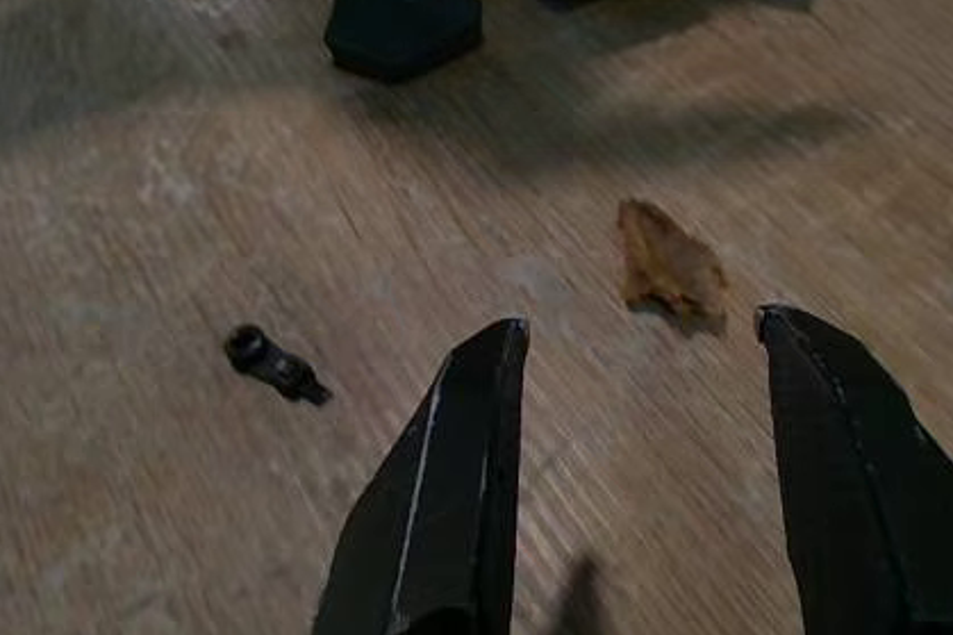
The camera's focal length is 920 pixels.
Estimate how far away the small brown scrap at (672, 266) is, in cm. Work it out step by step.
Real span ~ 1.9 cm
Edge pixels: (624, 266), (722, 266)
Apparent span = 722 - 624 = 98 px
Distance from the camera = focal length * real span / apparent span = 920 * 1.9 / 98 = 17.8 cm
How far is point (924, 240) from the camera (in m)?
0.182
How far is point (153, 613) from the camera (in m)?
0.131
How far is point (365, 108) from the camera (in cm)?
21.8
